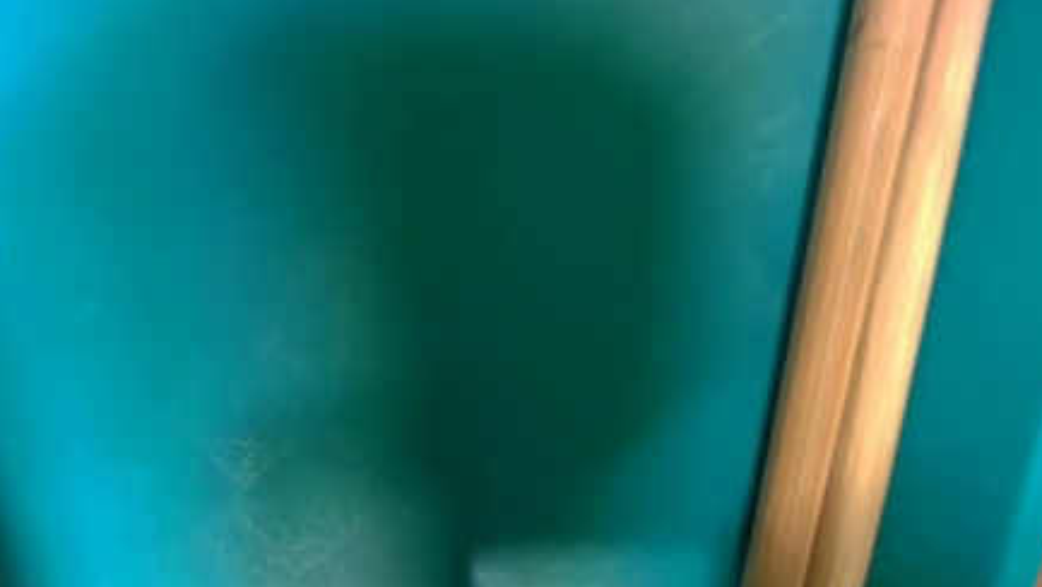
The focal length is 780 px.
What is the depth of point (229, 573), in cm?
9.9
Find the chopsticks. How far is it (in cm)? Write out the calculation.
Position in the image: (865, 338)
Endpoints: (794, 324), (917, 349)
Apparent size = √((917 - 794)² + (349 - 324)²) = 126 px
Actual size ≈ 1.4 cm
Distance from the camera = focal length × actual size / apparent size = 780 × 1.4 / 126 = 8.7 cm
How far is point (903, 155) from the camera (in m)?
0.08
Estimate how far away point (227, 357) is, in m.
0.09
